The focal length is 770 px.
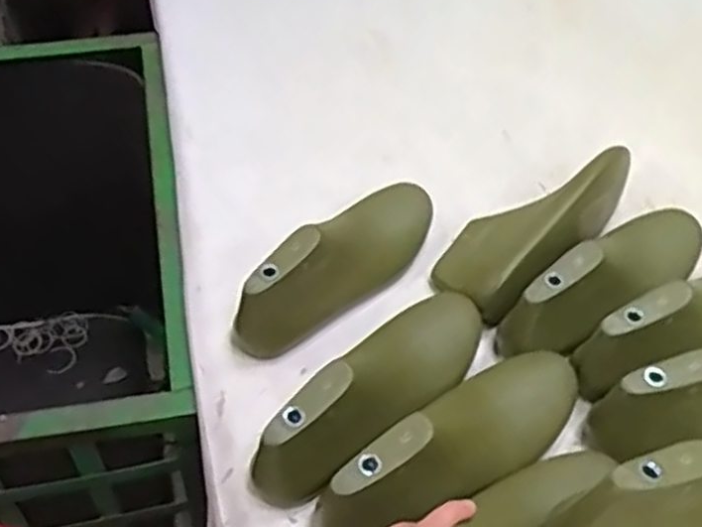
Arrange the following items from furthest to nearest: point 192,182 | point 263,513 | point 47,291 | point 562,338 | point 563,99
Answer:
point 47,291 > point 563,99 > point 192,182 > point 562,338 > point 263,513

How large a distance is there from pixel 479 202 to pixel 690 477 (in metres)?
0.386

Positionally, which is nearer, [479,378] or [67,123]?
[479,378]

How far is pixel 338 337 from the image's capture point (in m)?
0.723

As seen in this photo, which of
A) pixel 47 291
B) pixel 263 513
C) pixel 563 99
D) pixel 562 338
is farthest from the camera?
pixel 47 291

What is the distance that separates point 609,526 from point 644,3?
0.920 metres

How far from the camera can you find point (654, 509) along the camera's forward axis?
51.2cm

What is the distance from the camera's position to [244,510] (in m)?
0.614

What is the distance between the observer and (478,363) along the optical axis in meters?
0.700

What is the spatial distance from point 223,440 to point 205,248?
205 mm

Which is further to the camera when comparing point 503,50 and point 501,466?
point 503,50

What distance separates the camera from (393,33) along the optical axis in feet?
3.635

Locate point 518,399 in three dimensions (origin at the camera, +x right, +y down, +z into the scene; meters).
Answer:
(0.140, 0.114, 0.652)

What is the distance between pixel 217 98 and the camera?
3.005 feet

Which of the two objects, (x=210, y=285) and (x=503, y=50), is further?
(x=503, y=50)

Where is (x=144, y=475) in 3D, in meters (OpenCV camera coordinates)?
(-0.209, 0.214, 0.763)

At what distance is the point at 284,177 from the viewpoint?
2.710ft

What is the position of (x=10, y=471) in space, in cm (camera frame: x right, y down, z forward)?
(-31.8, 19.4, 69.9)

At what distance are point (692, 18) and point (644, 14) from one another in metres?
0.066

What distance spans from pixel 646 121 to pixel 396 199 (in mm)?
377

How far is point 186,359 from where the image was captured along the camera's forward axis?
71.1 centimetres

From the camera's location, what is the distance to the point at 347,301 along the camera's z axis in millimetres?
740

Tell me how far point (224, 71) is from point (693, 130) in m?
0.577
